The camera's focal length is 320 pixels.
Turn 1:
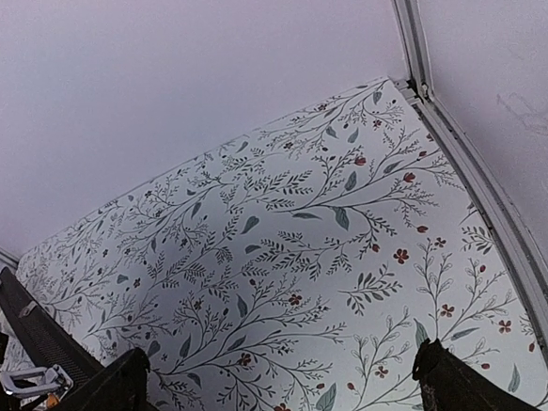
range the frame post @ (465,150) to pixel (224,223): 37cm
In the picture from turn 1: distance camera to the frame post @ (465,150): 41cm
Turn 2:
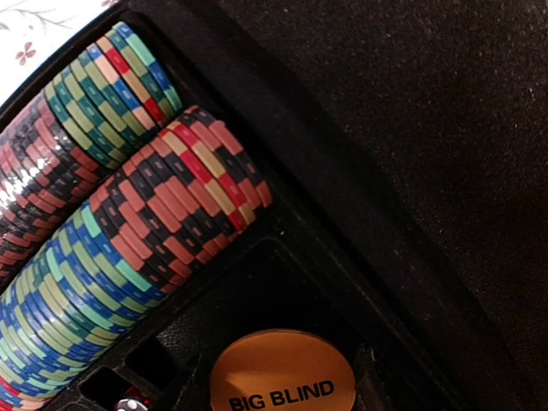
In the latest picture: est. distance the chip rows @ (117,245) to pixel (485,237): 10cm
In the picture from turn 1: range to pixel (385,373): 26cm
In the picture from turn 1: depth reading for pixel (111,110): 49cm
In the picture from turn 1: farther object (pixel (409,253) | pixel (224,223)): pixel (224,223)
